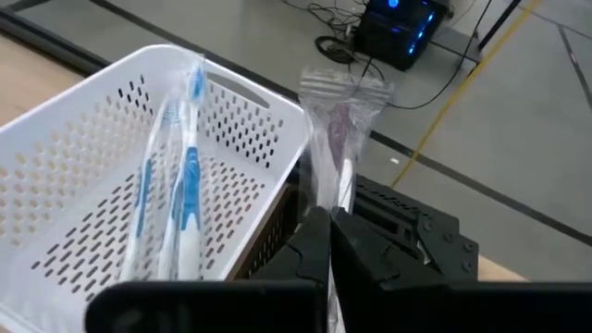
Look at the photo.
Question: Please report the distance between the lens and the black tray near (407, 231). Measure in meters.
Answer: 0.24

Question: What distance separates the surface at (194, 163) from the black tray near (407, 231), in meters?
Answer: 0.18

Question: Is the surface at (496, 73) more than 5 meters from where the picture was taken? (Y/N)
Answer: N

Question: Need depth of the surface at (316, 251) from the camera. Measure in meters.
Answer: 0.07

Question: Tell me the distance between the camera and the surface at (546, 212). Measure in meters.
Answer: 1.60

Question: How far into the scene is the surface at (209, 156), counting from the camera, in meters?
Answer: 0.28

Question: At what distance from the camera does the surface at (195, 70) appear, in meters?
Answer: 0.24

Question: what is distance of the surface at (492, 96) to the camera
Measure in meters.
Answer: 2.20

